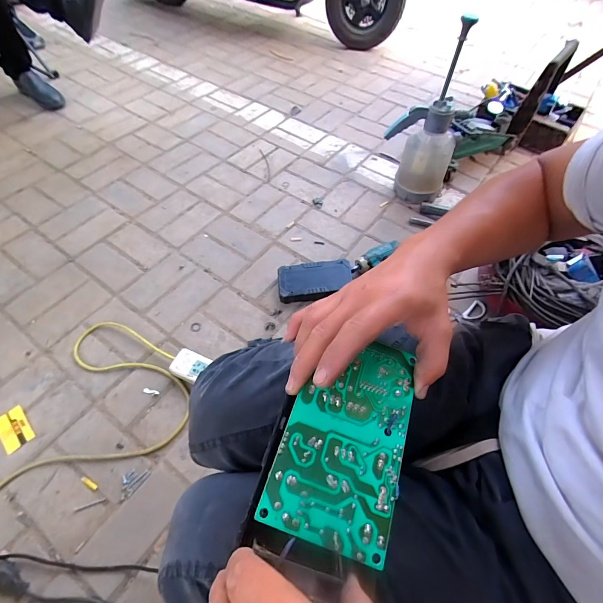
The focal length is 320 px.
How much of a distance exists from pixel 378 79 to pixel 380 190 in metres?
0.756

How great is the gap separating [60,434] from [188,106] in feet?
4.206

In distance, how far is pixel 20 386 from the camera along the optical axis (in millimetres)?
701

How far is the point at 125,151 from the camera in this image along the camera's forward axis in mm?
1173

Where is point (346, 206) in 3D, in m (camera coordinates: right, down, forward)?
(0.149, -0.312, 1.063)

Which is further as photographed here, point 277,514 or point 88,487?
point 88,487

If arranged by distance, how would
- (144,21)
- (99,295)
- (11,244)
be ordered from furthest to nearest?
(144,21)
(11,244)
(99,295)

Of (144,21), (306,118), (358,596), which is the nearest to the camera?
(358,596)

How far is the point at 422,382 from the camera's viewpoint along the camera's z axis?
0.822 feet

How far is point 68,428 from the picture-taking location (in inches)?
26.03

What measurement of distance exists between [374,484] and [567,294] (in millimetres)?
730

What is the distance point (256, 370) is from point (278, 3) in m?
1.872

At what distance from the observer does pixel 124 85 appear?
140.4 cm

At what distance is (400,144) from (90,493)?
52.13 inches

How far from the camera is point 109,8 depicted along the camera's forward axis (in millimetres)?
1627

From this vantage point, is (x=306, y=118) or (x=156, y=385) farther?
(x=306, y=118)

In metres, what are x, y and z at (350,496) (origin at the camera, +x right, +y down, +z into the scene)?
(0.032, 0.130, 0.212)

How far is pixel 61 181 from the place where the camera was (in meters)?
1.068

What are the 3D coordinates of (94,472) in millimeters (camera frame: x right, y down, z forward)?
(-398, 330, 617)

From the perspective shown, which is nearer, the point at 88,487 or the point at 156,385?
the point at 88,487

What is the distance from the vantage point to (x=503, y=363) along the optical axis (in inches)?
13.89

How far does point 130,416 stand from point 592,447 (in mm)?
737

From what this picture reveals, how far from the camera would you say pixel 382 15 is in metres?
1.586
